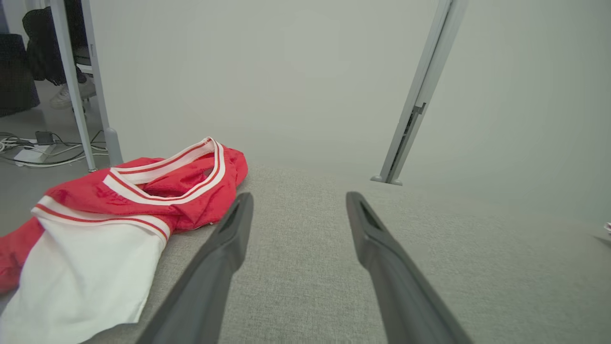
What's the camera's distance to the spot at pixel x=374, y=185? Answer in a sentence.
The picture puts the spot at pixel x=374, y=185 at a depth of 0.461 meters.
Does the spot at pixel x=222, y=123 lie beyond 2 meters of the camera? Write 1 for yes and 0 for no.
0
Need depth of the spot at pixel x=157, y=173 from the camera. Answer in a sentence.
Measured from the camera, the spot at pixel x=157, y=173 is 0.291 meters away.
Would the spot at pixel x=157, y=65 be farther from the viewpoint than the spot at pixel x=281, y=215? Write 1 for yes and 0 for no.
1
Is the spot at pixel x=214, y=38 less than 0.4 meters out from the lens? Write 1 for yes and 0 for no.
0
